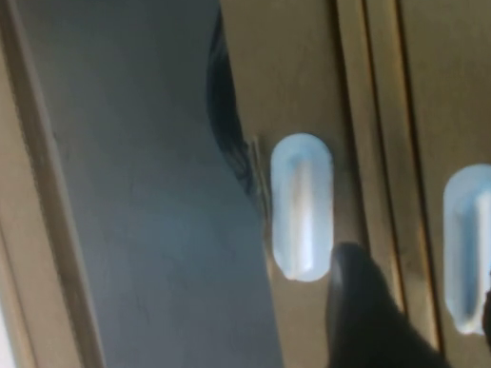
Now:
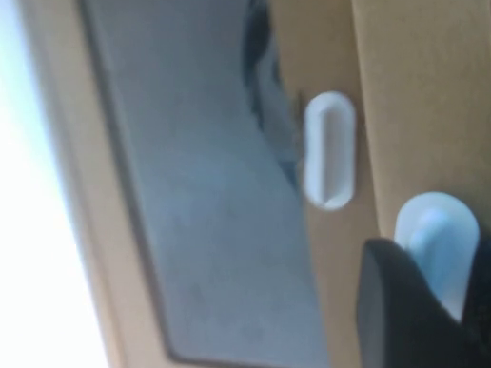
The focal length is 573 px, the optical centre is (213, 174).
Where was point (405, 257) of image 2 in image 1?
on the gripper
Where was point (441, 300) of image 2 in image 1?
on the gripper
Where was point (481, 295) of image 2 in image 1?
on the gripper
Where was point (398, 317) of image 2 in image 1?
on the gripper
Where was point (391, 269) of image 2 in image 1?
on the gripper
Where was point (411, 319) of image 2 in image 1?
on the gripper
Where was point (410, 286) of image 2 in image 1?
on the gripper
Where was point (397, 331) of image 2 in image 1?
on the gripper
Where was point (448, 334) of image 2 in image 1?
on the gripper
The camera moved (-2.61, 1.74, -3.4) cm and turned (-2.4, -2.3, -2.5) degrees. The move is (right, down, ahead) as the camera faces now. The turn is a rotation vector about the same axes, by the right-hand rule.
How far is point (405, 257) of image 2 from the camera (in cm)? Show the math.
In image 1: it moves with the camera, so can't triangulate
Depth by eye ≈ 10.5 cm
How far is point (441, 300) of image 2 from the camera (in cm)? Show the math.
In image 1: it moves with the camera, so can't triangulate
Depth by eye ≈ 8.9 cm
